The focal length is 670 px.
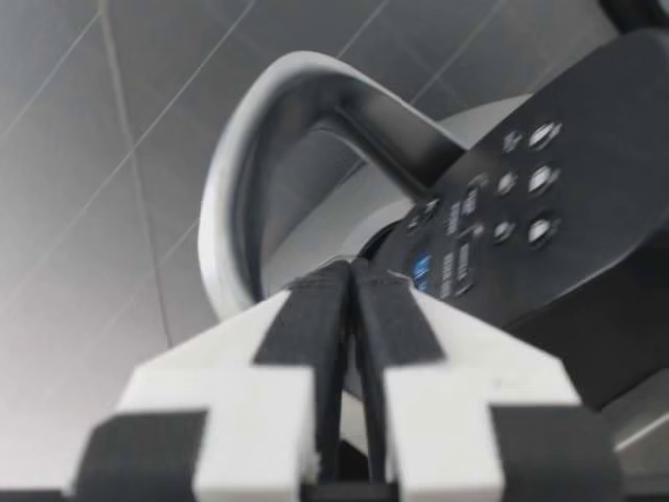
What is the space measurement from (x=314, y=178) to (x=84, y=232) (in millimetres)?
118

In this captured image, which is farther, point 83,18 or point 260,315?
point 83,18

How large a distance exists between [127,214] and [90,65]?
2.91 inches

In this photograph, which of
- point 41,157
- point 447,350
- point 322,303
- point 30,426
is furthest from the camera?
point 30,426

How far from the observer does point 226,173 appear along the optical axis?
19.8 centimetres

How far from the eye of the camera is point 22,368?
1.153 feet

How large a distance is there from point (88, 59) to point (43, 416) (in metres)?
0.197

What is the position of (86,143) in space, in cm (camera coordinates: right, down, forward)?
(-12.6, -4.9, 31.2)

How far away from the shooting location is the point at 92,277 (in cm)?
34.1

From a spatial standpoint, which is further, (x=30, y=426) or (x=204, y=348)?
(x=30, y=426)

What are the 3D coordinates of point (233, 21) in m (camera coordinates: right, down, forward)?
(-0.056, -0.104, 0.308)

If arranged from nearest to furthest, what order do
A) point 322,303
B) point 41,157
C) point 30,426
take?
point 322,303
point 41,157
point 30,426

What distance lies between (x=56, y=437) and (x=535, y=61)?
13.27 inches

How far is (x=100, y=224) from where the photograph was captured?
0.330 meters

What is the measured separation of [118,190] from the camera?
32.6 centimetres

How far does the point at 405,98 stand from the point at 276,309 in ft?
0.903

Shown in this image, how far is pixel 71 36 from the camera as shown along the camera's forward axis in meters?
0.291

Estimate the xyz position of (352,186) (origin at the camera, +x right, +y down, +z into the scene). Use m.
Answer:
(-0.002, -0.030, 0.328)

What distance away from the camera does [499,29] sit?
347 millimetres

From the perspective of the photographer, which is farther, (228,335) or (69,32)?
(69,32)

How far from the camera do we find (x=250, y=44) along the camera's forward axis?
1.031 ft

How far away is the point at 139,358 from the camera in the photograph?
367mm

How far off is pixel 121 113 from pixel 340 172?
0.113 meters
